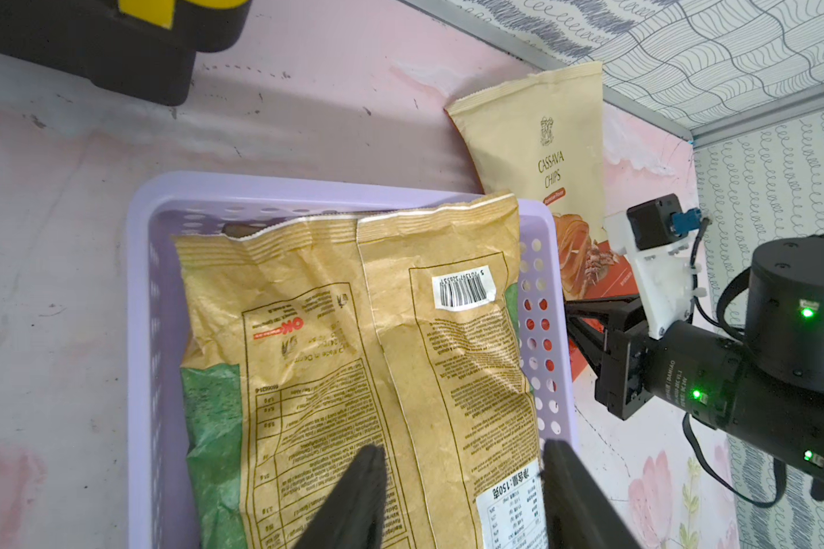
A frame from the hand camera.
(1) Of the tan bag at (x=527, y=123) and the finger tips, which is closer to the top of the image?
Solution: the tan bag at (x=527, y=123)
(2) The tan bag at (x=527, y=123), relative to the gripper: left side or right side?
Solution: right
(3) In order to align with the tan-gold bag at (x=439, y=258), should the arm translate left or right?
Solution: left
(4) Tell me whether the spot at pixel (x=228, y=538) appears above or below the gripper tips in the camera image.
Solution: below
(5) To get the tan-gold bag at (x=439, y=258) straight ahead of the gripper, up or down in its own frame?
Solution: down
